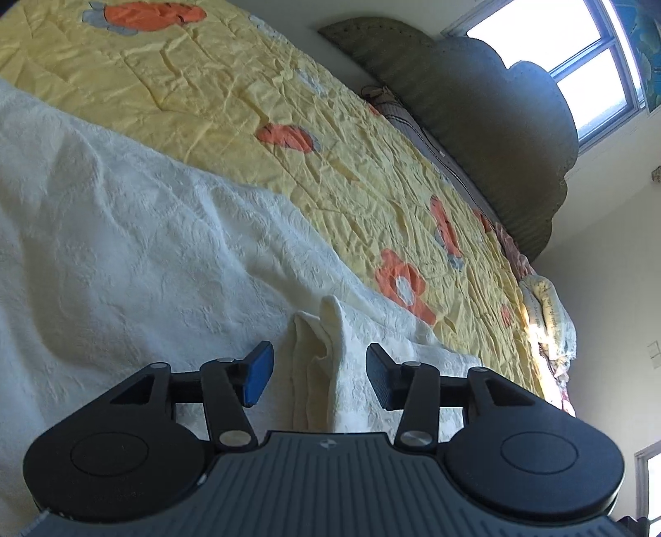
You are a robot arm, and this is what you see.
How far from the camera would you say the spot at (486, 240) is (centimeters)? It's about 80.9 cm away.
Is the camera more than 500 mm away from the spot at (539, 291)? yep
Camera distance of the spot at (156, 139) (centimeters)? Roughly 17.2 cm from the viewpoint.
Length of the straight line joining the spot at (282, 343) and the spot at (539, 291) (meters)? I get 1.168 m.
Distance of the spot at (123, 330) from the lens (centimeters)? It's roughly 10.8 cm from the lens.
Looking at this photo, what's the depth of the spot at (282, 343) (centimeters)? The spot at (282, 343) sits about 16.9 cm away.
